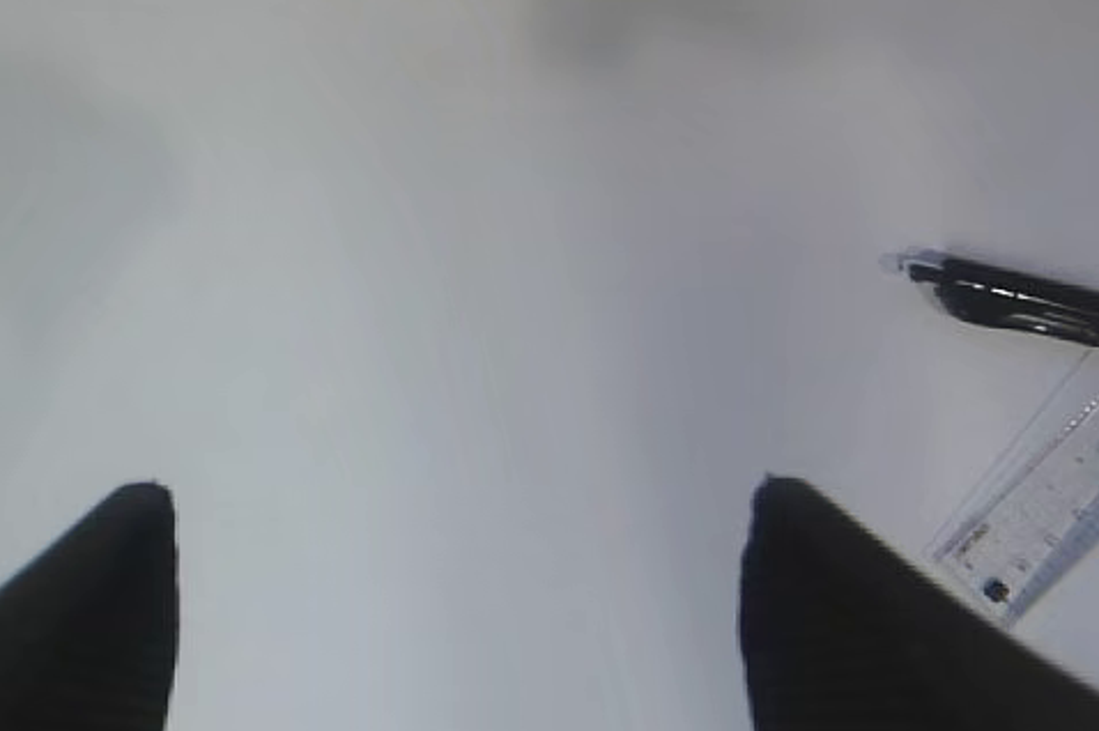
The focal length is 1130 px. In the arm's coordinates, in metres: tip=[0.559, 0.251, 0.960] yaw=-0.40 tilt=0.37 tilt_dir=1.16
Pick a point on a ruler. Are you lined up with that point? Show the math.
Ruler: pixel (1058, 497)
Spot straight below the gripper: (444, 380)
Offset right in the image ~ 0.165 m
Offset up in the image ~ -0.029 m
Image right, in the arm's axes = (cos(yaw), sin(yaw)) = (cos(-0.40), sin(-0.40)) = (0.921, -0.389)
Image up, in the arm's axes = (-sin(yaw), cos(yaw)) = (0.389, 0.921)
Move = offset right * image right + offset up * image up = 0.165 * (0.921, -0.389) + (-0.029) * (0.389, 0.921) = (0.141, -0.091) m
Target = tip + move = (0.559, 0.251) + (0.141, -0.091) = (0.700, 0.160) m
Distance to move = sqrt(0.141**2 + (-0.091)**2) = 0.168 m
Lined up (within 0.02 m)? 0.168 >= 0.02, so no
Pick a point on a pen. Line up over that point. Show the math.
Pen: pixel (985, 295)
Spot straight below the gripper: (444, 380)
Offset right in the image ~ 0.143 m
Offset up in the image ~ 0.025 m
Image right, in the arm's axes = (cos(yaw), sin(yaw)) = (cos(-0.40), sin(-0.40)) = (0.921, -0.389)
Image up, in the arm's axes = (-sin(yaw), cos(yaw)) = (0.389, 0.921)
Move = offset right * image right + offset up * image up = 0.143 * (0.921, -0.389) + 0.025 * (0.389, 0.921) = (0.141, -0.033) m
Target = tip + move = (0.559, 0.251) + (0.141, -0.033) = (0.700, 0.218) m
Distance to move = sqrt(0.141**2 + (-0.033)**2) = 0.145 m
Lined up before the move (within 0.02 m)? 0.145 >= 0.02, so no
